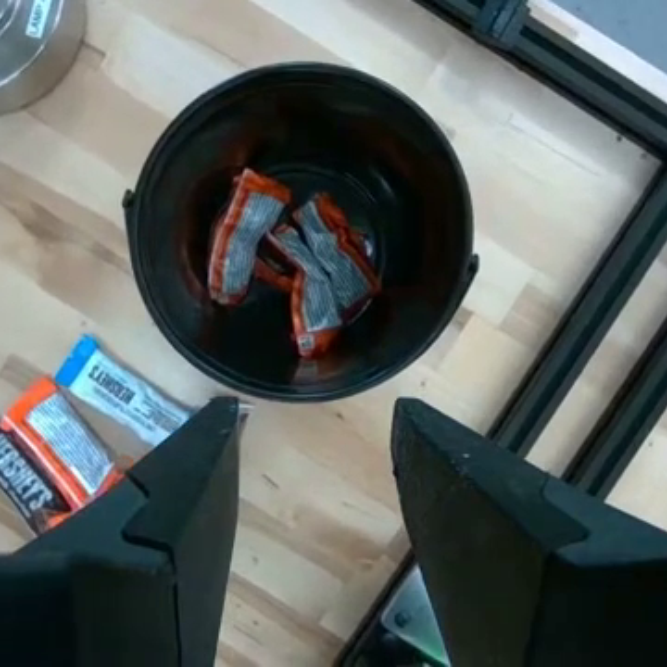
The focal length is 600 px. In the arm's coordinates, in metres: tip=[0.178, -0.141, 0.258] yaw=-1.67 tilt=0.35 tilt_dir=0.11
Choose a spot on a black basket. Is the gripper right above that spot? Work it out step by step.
Black basket: pixel (167, 204)
Going straight down, the gripper lands at: (327, 361)
Gap right in the image ≈ -0.079 m
Gap up in the image ≈ 0.078 m
Image right, in the arm's axes = (cos(yaw), sin(yaw)) = (cos(-1.67), sin(-1.67)) = (-0.099, -0.995)
Image up, in the arm's axes = (-sin(yaw), cos(yaw)) = (0.995, -0.099)
Move = gap right · image right + gap up · image up = -0.079 · (-0.099, -0.995) + 0.078 · (0.995, -0.099) = (0.085, 0.071) m
Target = tip + move = (0.178, -0.141) + (0.085, 0.071) = (0.263, -0.070) m
Distance to move = √(0.085² + 0.071²) = 0.111 m
Lined up (within 0.02 m)? 0.111 ≥ 0.02, so no
